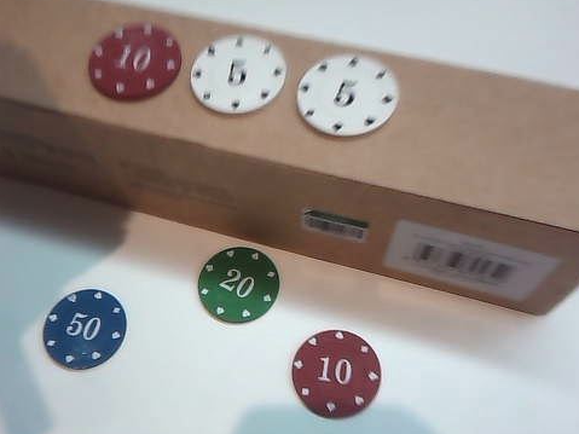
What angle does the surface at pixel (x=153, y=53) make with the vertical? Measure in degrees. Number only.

89

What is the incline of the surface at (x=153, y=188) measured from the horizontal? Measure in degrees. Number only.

88

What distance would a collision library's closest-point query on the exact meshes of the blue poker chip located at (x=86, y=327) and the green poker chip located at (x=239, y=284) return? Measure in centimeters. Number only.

3.6

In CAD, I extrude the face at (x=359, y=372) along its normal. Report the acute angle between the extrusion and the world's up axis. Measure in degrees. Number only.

1

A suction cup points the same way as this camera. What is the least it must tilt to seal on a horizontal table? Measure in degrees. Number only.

29

